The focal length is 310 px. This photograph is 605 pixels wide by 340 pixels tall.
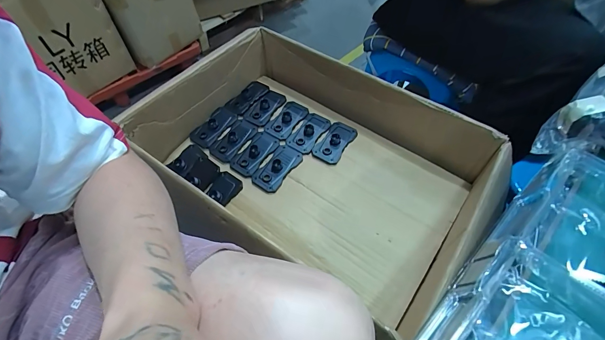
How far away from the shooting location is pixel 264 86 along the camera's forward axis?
0.782 meters

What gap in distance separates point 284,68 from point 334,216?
0.410 m

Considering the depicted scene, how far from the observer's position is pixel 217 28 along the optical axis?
5.414 feet

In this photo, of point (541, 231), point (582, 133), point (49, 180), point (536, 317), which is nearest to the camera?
point (536, 317)

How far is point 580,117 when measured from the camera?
29.0 centimetres

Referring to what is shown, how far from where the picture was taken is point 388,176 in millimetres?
640

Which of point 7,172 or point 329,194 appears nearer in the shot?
point 7,172

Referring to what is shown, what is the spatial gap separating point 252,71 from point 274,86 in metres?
0.093

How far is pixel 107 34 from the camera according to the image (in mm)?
1180

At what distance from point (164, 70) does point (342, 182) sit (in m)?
1.121

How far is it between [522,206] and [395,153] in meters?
0.432

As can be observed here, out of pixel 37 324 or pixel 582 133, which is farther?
pixel 582 133

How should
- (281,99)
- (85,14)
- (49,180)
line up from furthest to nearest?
1. (85,14)
2. (281,99)
3. (49,180)

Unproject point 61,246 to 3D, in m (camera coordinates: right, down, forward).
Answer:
(-0.238, 0.076, 0.306)

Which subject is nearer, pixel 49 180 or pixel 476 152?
pixel 49 180

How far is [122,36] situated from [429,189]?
49.86 inches

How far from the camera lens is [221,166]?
65.6 centimetres

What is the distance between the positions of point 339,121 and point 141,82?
3.387 ft

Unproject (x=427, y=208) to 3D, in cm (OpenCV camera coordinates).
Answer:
(23.7, 7.4, 59.3)

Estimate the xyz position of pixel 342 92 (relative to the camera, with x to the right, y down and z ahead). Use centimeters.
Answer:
(9.3, -17.7, 71.3)

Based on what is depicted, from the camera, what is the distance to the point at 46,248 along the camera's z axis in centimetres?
30.7

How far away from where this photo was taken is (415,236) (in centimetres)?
56.4

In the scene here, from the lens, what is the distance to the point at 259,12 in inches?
67.89
